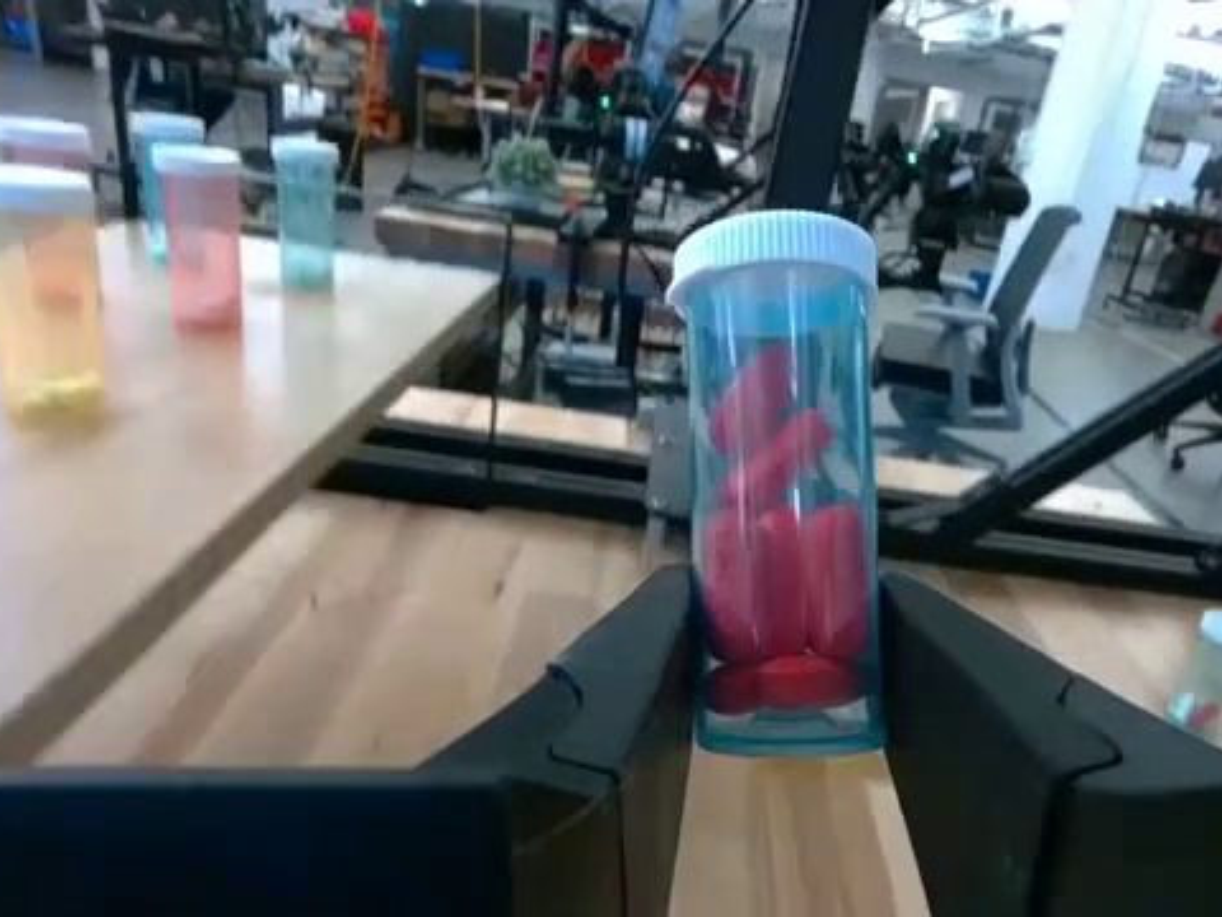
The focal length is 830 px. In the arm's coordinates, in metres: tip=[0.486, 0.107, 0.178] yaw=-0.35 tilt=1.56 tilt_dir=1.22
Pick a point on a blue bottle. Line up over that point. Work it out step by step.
Blue bottle: at (775, 294)
Spot straight below the gripper: (796, 609)
Error right in the picture ≈ -0.010 m
Error up in the picture ≈ 0.002 m
Picture right, in the arm's axes = (cos(yaw), sin(yaw)) = (cos(-0.35), sin(-0.35)) = (0.939, -0.343)
Picture up, in the arm's axes = (-sin(yaw), cos(yaw)) = (0.343, 0.939)
Move = error right × picture right + error up × picture up = -0.010 × (0.939, -0.343) + 0.002 × (0.343, 0.939) = (-0.009, 0.005) m
New position = tip + move = (0.486, 0.107) + (-0.009, 0.005) = (0.477, 0.112) m
Length of the move = √((-0.009)² + 0.005²) = 0.010 m
Lined up already (within 0.02 m)? 0.010 < 0.02, so yes
